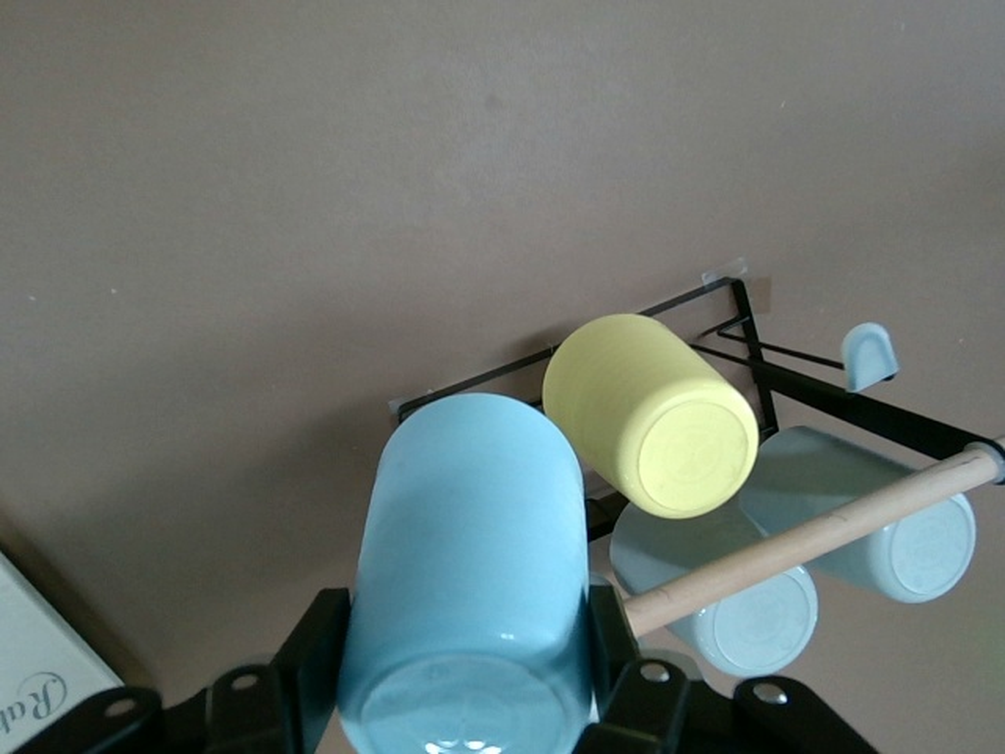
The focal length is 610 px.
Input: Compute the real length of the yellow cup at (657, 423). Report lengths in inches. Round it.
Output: It measures roughly 4 in.
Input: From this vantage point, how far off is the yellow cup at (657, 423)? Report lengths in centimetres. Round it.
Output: The camera is 22 cm from the yellow cup at (657, 423).
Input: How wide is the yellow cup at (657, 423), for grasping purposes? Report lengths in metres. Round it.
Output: About 0.06 m.
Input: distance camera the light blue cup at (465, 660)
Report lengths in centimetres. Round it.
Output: It's roughly 12 cm from the lens.
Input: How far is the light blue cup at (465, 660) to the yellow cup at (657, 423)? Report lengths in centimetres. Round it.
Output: approx 13 cm
